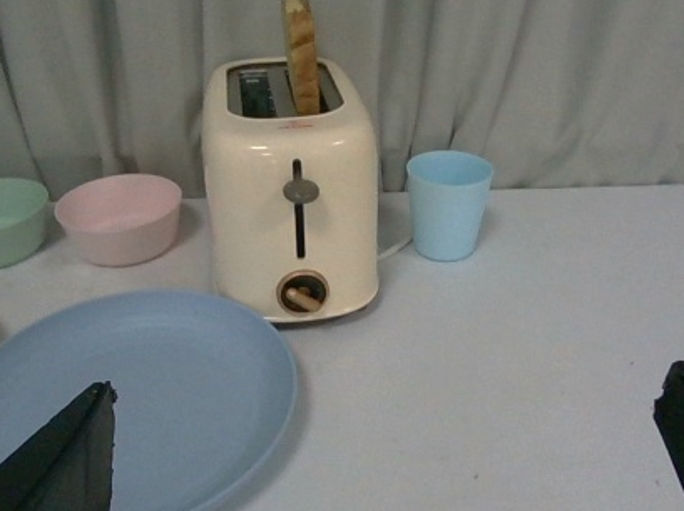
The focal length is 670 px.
**Question:** Would the blue plate at pixel 201,374 have to move rightward in the picture to reach its centre?
**Answer:** Yes

**Question:** If this photo were mirrored side-to-side, on which side of centre would the blue plate at pixel 201,374 be: left or right?
**Answer:** Right

